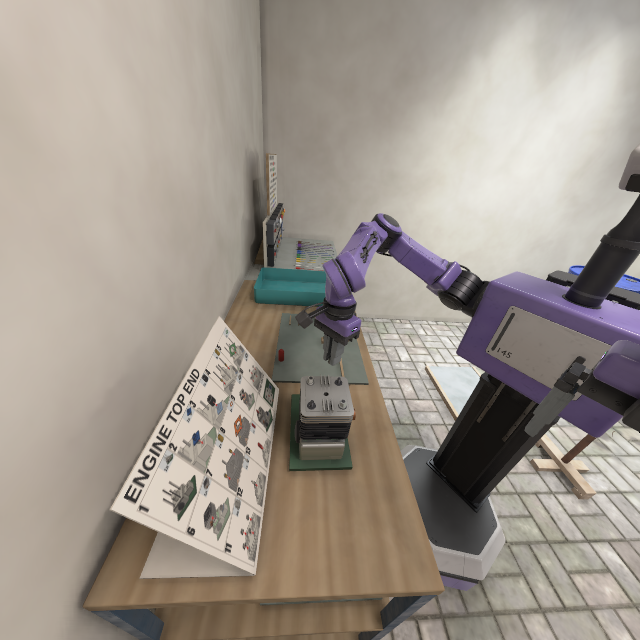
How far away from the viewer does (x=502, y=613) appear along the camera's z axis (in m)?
1.00

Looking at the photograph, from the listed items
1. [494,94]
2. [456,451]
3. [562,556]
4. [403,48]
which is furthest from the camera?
[494,94]

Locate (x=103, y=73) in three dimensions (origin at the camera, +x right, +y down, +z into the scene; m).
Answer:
(-0.344, -0.392, 0.404)

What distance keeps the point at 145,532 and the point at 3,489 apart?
28.3 centimetres

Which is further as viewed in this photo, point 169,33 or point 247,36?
point 247,36

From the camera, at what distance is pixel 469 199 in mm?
2207

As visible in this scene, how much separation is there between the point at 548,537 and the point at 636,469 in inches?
36.31

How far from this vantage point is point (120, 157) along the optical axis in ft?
1.48

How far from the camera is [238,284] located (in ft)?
4.48

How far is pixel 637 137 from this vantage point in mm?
2017

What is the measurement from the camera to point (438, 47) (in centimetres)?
168.8

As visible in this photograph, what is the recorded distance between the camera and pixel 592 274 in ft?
1.73

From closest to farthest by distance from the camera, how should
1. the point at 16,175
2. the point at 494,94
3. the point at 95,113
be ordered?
the point at 16,175, the point at 95,113, the point at 494,94

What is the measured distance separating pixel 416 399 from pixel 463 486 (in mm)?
813

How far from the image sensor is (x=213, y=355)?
0.56 meters

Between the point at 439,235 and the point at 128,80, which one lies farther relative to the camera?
the point at 439,235

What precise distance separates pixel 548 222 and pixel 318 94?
2.29 m

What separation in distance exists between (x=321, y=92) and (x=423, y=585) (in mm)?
2464

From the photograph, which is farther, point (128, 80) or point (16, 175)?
point (128, 80)

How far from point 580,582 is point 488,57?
298.2cm

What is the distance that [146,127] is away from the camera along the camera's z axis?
51.9cm

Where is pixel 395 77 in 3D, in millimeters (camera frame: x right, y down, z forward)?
(522, -1676, 1758)

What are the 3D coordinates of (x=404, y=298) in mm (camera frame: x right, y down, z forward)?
(900, -229, 2710)
